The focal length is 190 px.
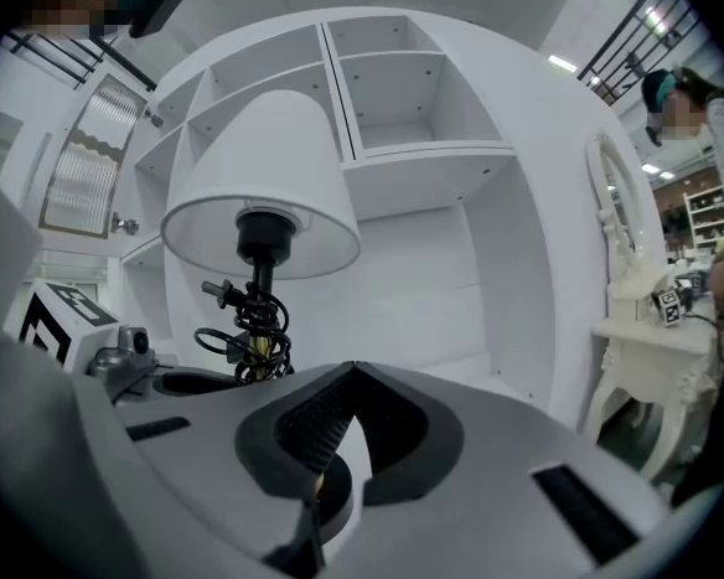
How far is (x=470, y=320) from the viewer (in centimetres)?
48.7

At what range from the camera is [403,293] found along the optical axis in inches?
19.74

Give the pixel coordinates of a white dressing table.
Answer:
(651, 322)

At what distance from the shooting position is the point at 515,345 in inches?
14.10

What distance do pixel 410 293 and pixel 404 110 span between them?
1.825 feet

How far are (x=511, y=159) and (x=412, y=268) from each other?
33.9 centimetres

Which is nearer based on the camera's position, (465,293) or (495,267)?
(495,267)

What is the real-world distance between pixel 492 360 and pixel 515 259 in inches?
11.66

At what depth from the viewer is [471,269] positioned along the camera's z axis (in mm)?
483

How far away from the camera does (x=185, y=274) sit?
0.31m

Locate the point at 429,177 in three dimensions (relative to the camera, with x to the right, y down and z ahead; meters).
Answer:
(0.130, -0.209, 0.308)

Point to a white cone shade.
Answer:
(265,175)

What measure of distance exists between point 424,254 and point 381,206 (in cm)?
18.0

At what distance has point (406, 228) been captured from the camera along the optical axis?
0.49 m

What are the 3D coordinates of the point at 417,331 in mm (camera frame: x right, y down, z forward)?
(151, 116, 500)

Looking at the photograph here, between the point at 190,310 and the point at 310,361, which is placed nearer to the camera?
the point at 190,310

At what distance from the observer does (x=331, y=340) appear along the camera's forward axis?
1.709ft

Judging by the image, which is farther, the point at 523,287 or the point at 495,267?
the point at 495,267

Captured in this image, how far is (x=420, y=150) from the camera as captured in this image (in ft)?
0.79
